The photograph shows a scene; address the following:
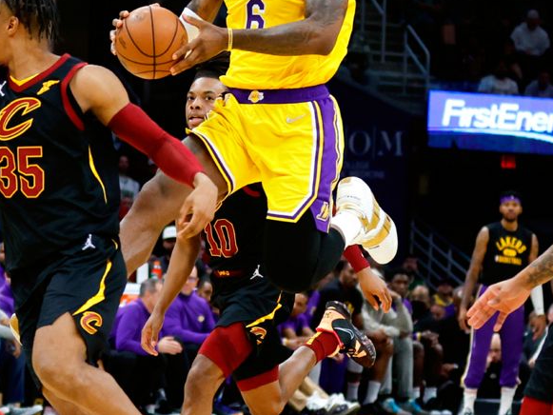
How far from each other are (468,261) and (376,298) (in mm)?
15128

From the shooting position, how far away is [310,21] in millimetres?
6015

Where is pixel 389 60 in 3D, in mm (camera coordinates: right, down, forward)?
(1758, -2283, 23305)

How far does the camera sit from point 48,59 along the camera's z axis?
17.4 ft

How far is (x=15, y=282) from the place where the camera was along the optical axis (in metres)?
5.32

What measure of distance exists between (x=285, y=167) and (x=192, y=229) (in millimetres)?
1317

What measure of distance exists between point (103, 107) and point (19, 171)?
372 mm

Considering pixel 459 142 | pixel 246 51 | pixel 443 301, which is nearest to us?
pixel 246 51

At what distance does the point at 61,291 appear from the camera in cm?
506

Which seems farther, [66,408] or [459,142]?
[459,142]

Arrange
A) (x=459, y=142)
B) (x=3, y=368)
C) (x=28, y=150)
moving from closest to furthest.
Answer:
(x=28, y=150), (x=3, y=368), (x=459, y=142)

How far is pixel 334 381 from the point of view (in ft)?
47.7

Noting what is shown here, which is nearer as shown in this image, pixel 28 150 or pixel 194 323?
pixel 28 150

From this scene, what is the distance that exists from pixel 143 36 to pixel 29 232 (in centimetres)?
96

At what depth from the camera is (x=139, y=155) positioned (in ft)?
71.6

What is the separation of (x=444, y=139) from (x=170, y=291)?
15685 millimetres

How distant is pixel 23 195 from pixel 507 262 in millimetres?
9070

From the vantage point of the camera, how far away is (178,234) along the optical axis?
5.38m

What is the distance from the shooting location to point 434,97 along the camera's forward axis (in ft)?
70.5

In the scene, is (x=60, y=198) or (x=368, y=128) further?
(x=368, y=128)

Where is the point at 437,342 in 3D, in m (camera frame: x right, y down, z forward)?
(1.66, 1.39, 15.51)

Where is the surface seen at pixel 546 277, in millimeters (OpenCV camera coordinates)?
(994, 257, 5542)

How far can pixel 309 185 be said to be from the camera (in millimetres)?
6373
